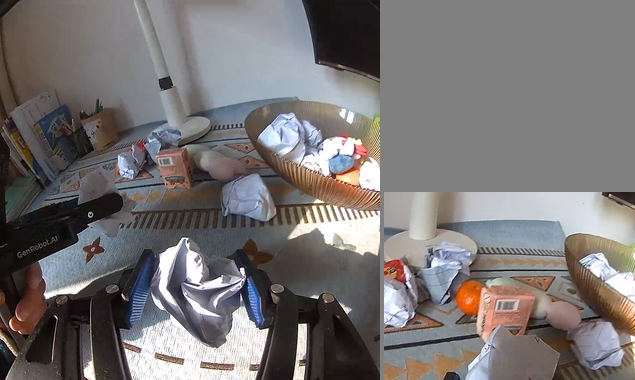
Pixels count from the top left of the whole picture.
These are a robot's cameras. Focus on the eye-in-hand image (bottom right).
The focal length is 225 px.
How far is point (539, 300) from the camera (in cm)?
23.9
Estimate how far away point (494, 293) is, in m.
0.192
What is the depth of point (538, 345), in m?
0.104
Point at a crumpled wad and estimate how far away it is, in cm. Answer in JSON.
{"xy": [393, 303], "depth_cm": 19.0}
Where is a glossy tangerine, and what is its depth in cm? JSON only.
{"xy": [470, 297], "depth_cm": 23.4}
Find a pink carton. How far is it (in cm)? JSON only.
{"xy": [506, 310], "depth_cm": 20.2}
